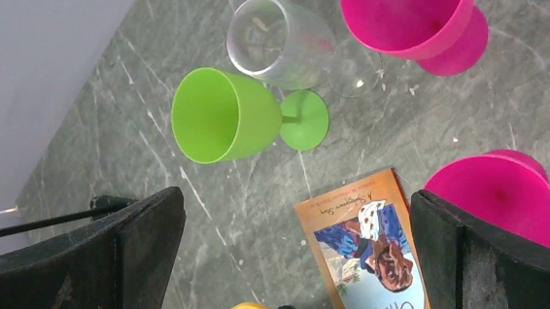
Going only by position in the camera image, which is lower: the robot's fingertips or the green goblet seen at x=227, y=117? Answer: The robot's fingertips
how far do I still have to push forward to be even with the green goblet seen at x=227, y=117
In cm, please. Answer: 19.5 centimeters
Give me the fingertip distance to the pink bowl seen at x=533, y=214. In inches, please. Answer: 6.5 inches
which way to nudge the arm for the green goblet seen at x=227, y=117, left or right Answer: Left
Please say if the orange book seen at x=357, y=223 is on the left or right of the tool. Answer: Right
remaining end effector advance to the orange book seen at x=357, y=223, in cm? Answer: 13.0 centimeters
